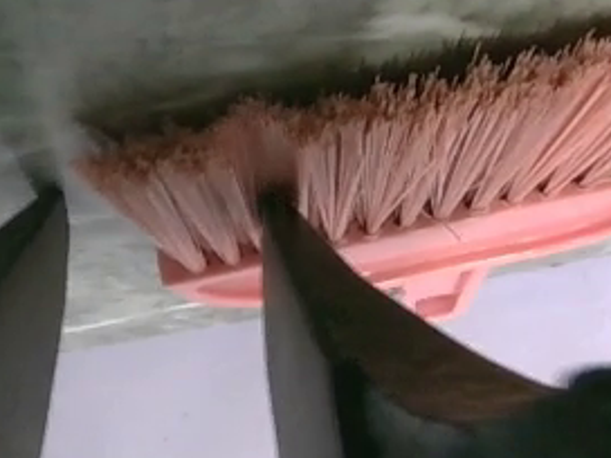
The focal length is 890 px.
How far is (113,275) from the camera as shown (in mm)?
199

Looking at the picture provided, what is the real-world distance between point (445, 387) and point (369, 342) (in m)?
0.014

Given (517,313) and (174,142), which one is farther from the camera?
(517,313)

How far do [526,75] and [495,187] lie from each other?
36mm

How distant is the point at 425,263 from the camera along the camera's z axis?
18.7 centimetres

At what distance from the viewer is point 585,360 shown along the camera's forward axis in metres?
0.329

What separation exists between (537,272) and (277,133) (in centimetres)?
22.9

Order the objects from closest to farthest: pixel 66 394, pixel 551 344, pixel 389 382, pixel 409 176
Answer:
pixel 389 382 < pixel 409 176 < pixel 66 394 < pixel 551 344

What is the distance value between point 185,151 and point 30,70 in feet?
0.091

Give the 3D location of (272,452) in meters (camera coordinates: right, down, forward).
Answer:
(-0.012, 0.074, 0.310)

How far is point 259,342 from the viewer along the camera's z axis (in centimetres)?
30.9

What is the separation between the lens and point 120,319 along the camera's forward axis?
0.806 feet

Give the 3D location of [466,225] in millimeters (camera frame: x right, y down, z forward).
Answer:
(29, -1, 167)

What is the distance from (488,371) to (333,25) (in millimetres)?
46

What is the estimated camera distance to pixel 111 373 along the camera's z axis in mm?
303

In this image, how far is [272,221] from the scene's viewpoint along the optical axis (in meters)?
0.131

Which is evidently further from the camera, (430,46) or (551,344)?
(551,344)

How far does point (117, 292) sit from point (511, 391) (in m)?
0.154

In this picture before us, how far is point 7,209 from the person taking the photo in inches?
5.73

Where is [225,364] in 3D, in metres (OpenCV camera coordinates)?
(-0.028, 0.046, 0.308)

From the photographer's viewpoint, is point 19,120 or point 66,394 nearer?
point 19,120

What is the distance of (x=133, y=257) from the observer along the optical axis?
18.9 centimetres

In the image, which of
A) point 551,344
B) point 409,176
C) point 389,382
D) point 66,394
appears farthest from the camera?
point 551,344
